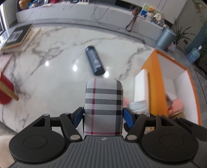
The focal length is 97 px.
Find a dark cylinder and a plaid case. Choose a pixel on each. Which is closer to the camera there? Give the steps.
Dark cylinder: at (94, 60), depth: about 32.0 cm
Plaid case: at (103, 107), depth: about 13.1 cm
Comparison: 13.1 < 32.0
Answer: plaid case
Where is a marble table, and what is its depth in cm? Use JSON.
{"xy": [51, 72], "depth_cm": 29.8}
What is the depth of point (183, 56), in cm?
160.8
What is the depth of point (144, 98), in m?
0.249
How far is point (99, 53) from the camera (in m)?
0.387
